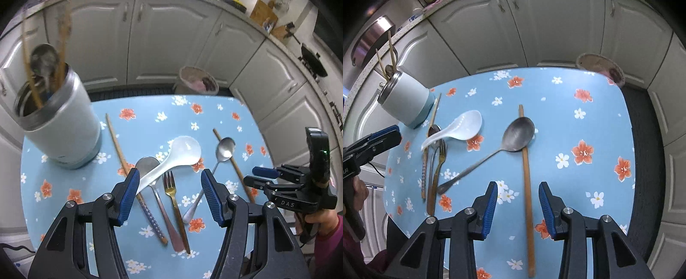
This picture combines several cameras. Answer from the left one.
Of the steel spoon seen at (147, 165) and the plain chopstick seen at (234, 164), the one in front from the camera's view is the steel spoon.
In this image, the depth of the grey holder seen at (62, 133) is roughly 10 cm.
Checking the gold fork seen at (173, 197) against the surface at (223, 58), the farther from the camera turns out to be the surface at (223, 58).
